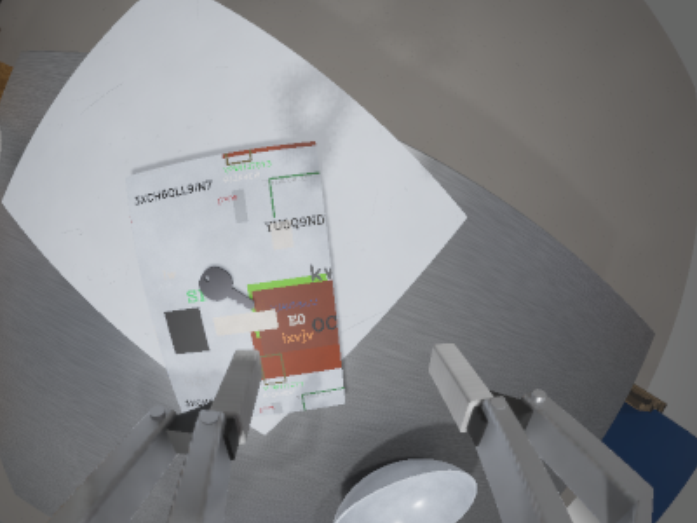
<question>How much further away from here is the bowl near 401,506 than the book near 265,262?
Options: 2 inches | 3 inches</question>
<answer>3 inches</answer>
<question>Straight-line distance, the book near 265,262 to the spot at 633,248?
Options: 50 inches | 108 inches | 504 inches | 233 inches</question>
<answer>108 inches</answer>
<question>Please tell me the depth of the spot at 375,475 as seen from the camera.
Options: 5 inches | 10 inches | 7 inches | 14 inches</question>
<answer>10 inches</answer>
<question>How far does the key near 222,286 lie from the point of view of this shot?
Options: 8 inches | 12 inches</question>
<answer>8 inches</answer>
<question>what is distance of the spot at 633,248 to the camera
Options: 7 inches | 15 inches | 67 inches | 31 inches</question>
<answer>67 inches</answer>
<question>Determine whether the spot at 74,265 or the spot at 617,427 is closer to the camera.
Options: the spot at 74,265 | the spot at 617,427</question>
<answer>the spot at 74,265</answer>
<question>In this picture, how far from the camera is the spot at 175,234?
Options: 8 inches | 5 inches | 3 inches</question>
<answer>8 inches</answer>
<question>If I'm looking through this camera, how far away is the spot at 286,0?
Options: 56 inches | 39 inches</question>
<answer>39 inches</answer>
